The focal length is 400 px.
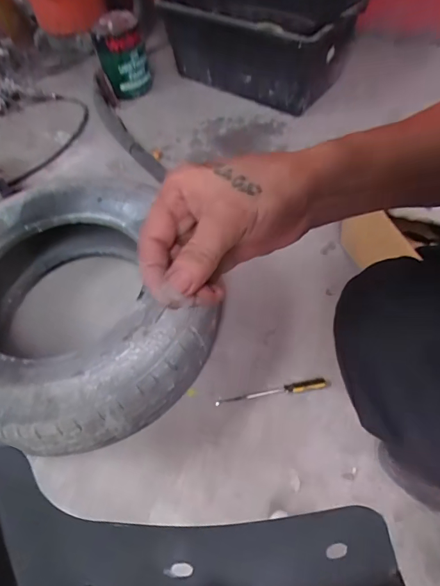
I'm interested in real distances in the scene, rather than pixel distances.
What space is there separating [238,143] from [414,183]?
97.2 centimetres

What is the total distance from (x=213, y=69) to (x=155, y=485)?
1114 mm

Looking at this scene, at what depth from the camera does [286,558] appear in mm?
225

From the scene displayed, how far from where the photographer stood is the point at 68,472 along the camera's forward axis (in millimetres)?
732

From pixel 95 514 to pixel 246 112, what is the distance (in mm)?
1133

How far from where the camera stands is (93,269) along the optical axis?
938 millimetres

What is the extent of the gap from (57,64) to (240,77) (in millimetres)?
783

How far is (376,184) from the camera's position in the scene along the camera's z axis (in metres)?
0.29

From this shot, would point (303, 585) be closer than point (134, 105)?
Yes

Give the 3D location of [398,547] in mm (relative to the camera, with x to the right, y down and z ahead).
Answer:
(280, 401, 629)

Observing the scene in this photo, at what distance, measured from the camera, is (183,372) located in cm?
68.5

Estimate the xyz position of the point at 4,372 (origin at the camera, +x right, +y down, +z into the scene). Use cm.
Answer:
(-35.4, 13.1, 64.5)

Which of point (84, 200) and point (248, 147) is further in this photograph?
point (248, 147)

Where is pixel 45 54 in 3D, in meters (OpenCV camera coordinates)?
(-0.645, -0.882, 1.516)

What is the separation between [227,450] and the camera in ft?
2.41

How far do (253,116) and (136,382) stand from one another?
0.95 metres

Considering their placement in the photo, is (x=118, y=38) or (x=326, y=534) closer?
(x=326, y=534)

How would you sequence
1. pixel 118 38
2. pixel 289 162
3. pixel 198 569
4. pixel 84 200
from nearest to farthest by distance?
pixel 198 569
pixel 289 162
pixel 84 200
pixel 118 38

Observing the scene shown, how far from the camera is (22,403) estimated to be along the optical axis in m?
0.60

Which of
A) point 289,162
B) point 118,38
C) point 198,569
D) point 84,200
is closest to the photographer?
point 198,569

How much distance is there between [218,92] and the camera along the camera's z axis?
1.24 m

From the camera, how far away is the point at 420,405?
0.36m

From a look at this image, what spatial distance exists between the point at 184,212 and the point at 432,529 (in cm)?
66.9
